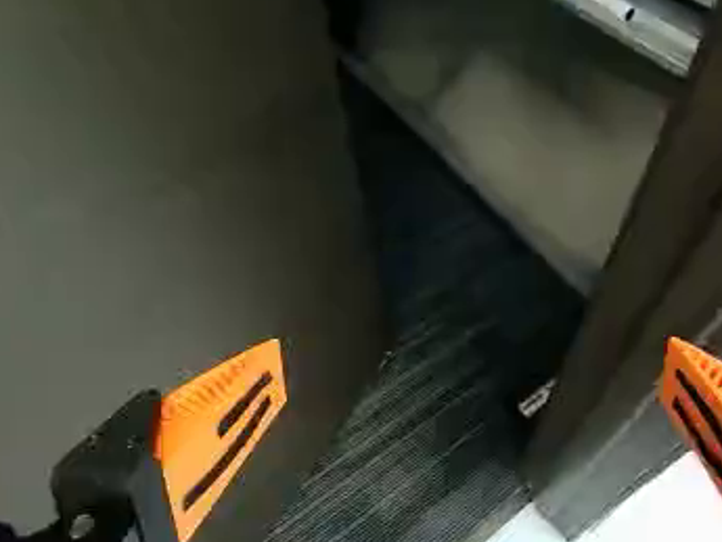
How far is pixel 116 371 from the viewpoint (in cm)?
44.9

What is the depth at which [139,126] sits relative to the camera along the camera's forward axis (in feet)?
1.202

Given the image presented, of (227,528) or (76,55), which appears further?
(227,528)

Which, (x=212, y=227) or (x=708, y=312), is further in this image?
(x=212, y=227)

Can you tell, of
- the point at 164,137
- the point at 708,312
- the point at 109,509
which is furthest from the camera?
the point at 164,137

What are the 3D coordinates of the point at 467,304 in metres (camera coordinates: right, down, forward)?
(0.231, 0.073, 1.065)

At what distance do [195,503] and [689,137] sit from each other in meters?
0.253

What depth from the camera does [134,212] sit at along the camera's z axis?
0.395m

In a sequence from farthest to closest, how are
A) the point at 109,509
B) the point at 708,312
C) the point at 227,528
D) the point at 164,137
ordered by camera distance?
the point at 227,528 → the point at 164,137 → the point at 708,312 → the point at 109,509

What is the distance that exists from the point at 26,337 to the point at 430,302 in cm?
79.8

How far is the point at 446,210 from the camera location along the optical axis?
1226 millimetres

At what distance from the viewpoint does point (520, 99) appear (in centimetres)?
91.0

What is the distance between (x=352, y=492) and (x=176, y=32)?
0.770 m

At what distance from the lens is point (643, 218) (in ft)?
0.915

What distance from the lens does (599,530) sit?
796 mm

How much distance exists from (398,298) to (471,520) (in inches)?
17.96

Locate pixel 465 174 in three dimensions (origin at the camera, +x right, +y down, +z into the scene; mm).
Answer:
(264, -246, 1233)

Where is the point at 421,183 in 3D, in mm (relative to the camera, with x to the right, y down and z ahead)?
(158, -231, 1289)

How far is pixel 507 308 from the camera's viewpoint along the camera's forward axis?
104.4 centimetres

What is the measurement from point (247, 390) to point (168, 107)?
27.5 cm

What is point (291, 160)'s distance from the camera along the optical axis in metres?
0.509

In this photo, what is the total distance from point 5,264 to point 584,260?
923 millimetres

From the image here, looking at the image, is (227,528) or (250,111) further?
(227,528)
